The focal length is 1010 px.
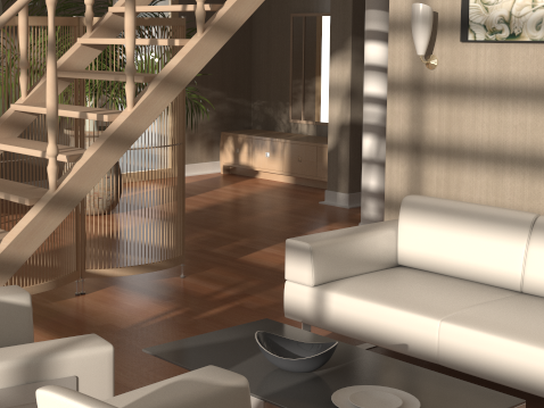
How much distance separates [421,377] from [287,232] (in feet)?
13.5

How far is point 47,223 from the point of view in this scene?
14.0 feet

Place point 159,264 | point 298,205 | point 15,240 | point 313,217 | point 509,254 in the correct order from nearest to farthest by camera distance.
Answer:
point 15,240 → point 509,254 → point 159,264 → point 313,217 → point 298,205

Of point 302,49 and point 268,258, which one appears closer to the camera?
point 268,258

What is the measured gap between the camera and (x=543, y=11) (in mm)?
5030

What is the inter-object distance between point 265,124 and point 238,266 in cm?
463

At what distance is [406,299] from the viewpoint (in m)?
4.57

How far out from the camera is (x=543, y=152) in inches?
202

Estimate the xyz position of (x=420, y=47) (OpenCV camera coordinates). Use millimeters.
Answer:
(780, -833, 5420)

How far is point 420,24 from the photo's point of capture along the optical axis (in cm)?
538

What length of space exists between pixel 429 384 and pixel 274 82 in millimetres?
7540

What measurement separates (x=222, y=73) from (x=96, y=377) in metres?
8.03

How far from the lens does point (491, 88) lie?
5301 millimetres

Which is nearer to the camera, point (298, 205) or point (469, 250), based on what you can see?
point (469, 250)

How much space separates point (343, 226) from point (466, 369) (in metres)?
3.99

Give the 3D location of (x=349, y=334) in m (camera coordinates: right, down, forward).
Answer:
(0.34, 0.58, 4.67)

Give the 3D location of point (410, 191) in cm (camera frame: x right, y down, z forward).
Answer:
(76, -7, 574)

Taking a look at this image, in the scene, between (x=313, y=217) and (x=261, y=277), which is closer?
(x=261, y=277)

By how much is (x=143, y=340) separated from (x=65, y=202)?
110cm

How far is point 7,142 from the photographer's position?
4855 mm

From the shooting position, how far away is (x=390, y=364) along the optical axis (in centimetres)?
399

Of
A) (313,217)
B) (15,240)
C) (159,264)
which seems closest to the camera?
(15,240)

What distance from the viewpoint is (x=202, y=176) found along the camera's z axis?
1074 centimetres
